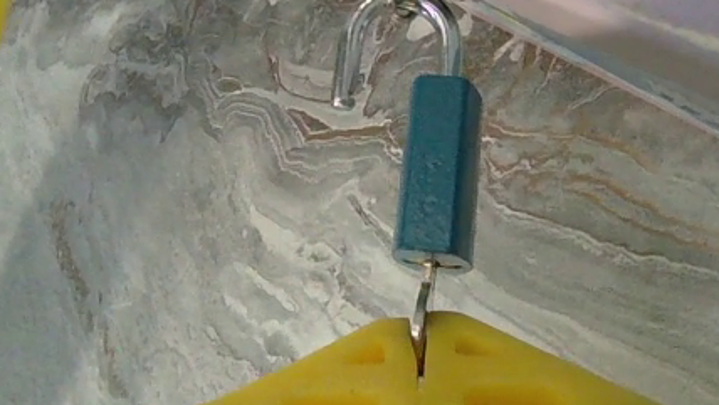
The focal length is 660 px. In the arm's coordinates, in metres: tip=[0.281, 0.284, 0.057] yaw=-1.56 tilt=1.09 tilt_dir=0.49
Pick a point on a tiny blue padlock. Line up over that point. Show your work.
Tiny blue padlock: at (439, 178)
Going straight down, the gripper lands at: (567, 368)
Gap right in the picture: about 0.014 m (as if seen from straight overhead; perspective puts the point's pixel left of the landing spot)
Gap up in the picture: about 0.020 m
Picture right, in the arm's axes = (cos(yaw), sin(yaw)) = (cos(-1.56), sin(-1.56)) = (0.011, -1.000)
Picture up, in the arm's axes = (-sin(yaw), cos(yaw)) = (1.000, 0.011)
Move = gap right * picture right + gap up * picture up = 0.014 * (0.011, -1.000) + 0.020 * (1.000, 0.011) = (0.020, -0.014) m
Target = tip + move = (0.281, 0.284) + (0.020, -0.014) = (0.301, 0.270) m
Distance to move = sqrt(0.020^2 + (-0.014)^2) = 0.024 m
Lined up before the move (within 0.02 m)? 0.024 >= 0.02, so no
